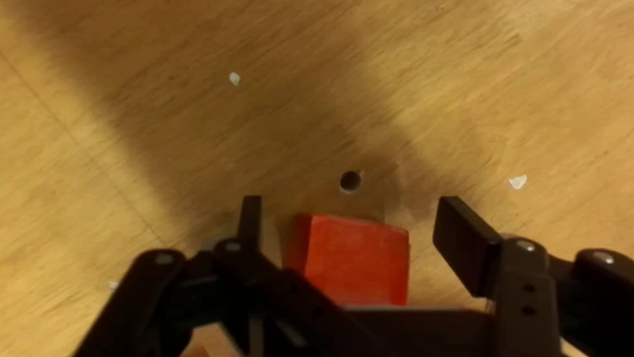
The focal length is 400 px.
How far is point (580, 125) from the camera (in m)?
0.177
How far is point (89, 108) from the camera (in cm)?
15.6
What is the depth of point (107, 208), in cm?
16.6
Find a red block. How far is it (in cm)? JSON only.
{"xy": [348, 252], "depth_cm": 14.6}
